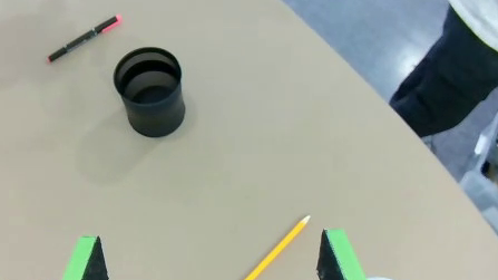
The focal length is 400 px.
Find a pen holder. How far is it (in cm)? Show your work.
Pixel: (146, 76)
Opposite edges: (136, 49), (170, 133)
Span in pixels = sqrt((170 - 136)^2 + (133 - 49)^2) = 91 px
Physical span ≈ 12.1 cm
Distance from the camera = focal length * physical span / span in pixels = 400 * 12.1 / 91 = 53.2 cm
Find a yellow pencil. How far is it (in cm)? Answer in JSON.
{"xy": [298, 229], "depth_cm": 49.6}
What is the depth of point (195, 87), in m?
0.585
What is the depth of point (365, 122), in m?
0.563
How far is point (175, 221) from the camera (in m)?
0.507
